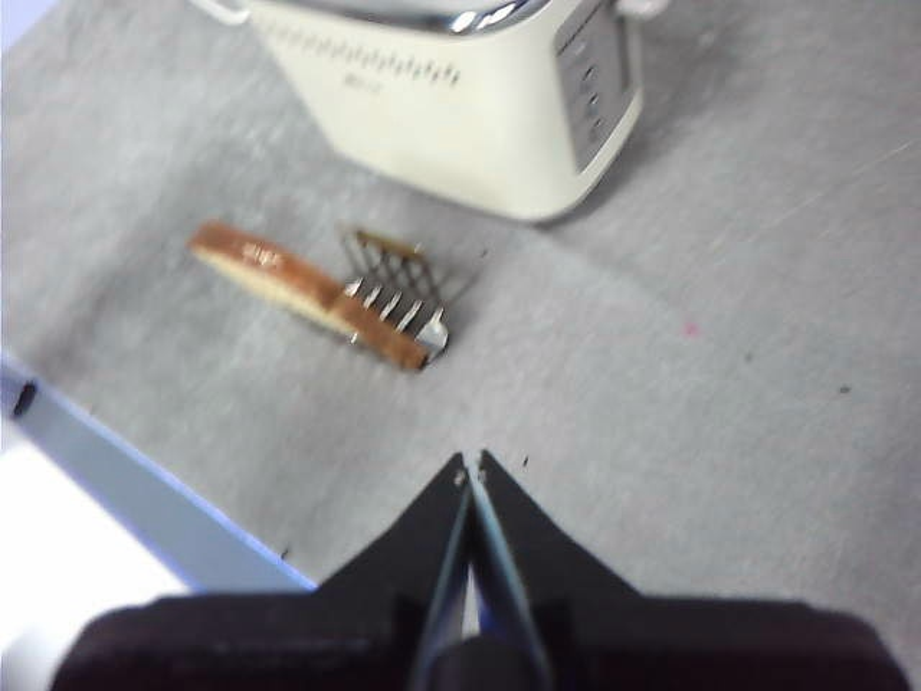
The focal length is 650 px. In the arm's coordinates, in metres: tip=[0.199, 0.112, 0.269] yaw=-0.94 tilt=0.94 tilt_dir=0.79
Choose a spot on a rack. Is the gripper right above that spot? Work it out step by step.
Rack: pixel (400, 295)
Going straight down, the gripper lands at: (576, 656)
Error right in the image: about -0.108 m
Error up in the image: about 0.239 m
Image right, in the arm's axes = (cos(yaw), sin(yaw)) = (cos(-0.94), sin(-0.94)) = (0.590, -0.808)
Image up, in the arm's axes = (-sin(yaw), cos(yaw)) = (0.808, 0.590)
Move = error right * image right + error up * image up = -0.108 * (0.590, -0.808) + 0.239 * (0.808, 0.590) = (0.129, 0.228) m
Target = tip + move = (0.199, 0.112) + (0.129, 0.228) = (0.328, 0.340) m
Length of the move = sqrt(0.129^2 + 0.228^2) = 0.262 m
Lined up (within 0.02 m)? 0.262 >= 0.02, so no
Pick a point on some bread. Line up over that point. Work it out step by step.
Bread: pixel (298, 288)
Going straight down, the gripper lands at: (576, 656)
Error right in the image: about -0.124 m
Error up in the image: about 0.165 m
Image right, in the arm's axes = (cos(yaw), sin(yaw)) = (cos(-0.94), sin(-0.94)) = (0.590, -0.808)
Image up, in the arm's axes = (-sin(yaw), cos(yaw)) = (0.808, 0.590)
Move = error right * image right + error up * image up = -0.124 * (0.590, -0.808) + 0.165 * (0.808, 0.590) = (0.060, 0.198) m
Target = tip + move = (0.199, 0.112) + (0.060, 0.198) = (0.259, 0.310) m
Length of the move = sqrt(0.060^2 + 0.198^2) = 0.207 m
Lined up before the move (within 0.02 m)? 0.207 >= 0.02, so no
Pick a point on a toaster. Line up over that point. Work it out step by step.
Toaster: pixel (475, 87)
Going straight down, the gripper lands at: (576, 656)
Error right in the image: about -0.023 m
Error up in the image: about 0.266 m
Image right, in the arm's axes = (cos(yaw), sin(yaw)) = (cos(-0.94), sin(-0.94)) = (0.590, -0.808)
Image up, in the arm's axes = (-sin(yaw), cos(yaw)) = (0.808, 0.590)
Move = error right * image right + error up * image up = -0.023 * (0.590, -0.808) + 0.266 * (0.808, 0.590) = (0.201, 0.176) m
Target = tip + move = (0.199, 0.112) + (0.201, 0.176) = (0.400, 0.288) m
Length of the move = sqrt(0.201^2 + 0.176^2) = 0.267 m
Lined up before the move (within 0.02 m)? 0.267 >= 0.02, so no
